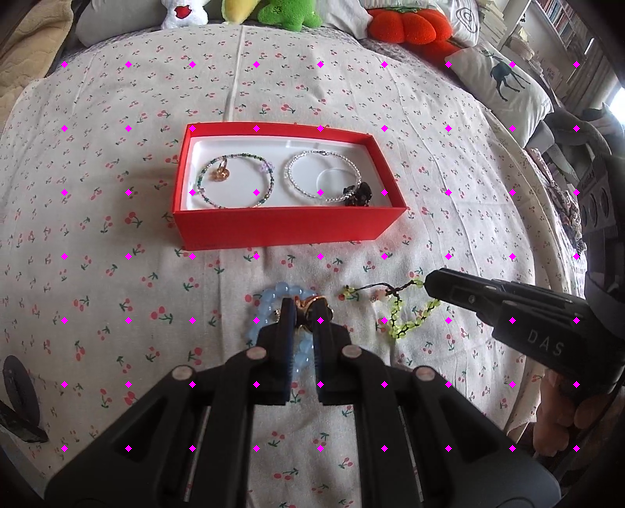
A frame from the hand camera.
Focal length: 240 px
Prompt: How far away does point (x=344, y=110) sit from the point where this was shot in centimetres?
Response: Around 30.3 centimeters.

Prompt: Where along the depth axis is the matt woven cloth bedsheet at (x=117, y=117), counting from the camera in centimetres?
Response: It's roughly 20.9 centimeters from the lens.

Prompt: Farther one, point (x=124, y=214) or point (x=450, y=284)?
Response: My answer is point (x=124, y=214).

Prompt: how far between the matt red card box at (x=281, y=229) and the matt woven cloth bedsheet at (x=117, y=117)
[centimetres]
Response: The distance is about 27.4 centimeters.

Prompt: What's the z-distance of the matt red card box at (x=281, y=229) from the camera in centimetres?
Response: I'd say 17.7 centimeters.

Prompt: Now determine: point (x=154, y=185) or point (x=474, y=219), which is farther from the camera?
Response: Point (x=474, y=219) is further.

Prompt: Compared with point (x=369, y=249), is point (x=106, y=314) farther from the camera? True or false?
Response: False

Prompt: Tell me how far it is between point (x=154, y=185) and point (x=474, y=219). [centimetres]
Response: Best guess: 40.1 centimeters.

